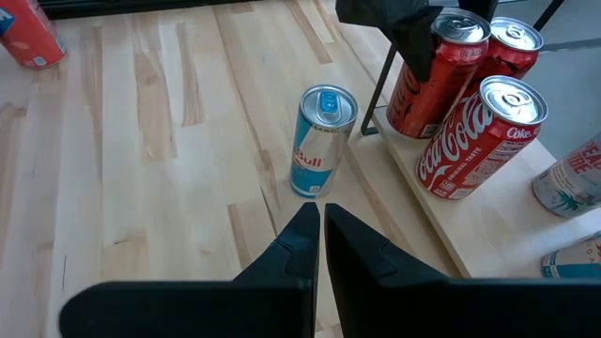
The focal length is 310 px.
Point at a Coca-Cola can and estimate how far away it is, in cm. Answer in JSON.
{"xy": [491, 127], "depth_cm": 23.8}
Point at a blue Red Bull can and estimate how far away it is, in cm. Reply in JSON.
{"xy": [326, 118], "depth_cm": 26.1}
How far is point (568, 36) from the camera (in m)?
2.209
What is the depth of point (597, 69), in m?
2.028
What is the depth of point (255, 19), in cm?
55.7
